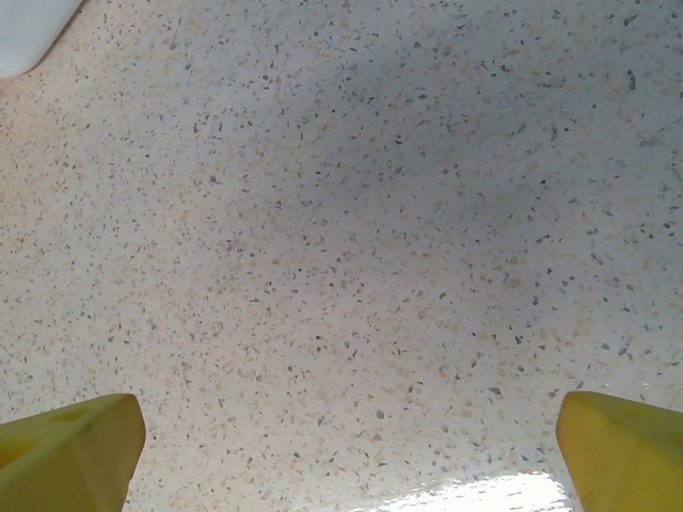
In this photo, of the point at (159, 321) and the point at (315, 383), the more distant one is the point at (159, 321).
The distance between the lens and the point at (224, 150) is 8.6 in.
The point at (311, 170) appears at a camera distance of 7.9 in.
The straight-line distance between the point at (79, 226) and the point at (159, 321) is 3.3 in.
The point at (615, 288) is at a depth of 6.2 in.
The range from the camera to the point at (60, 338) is 9.9 in.
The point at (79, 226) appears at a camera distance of 9.9 in.
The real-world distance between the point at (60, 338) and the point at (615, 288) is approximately 11.5 in.
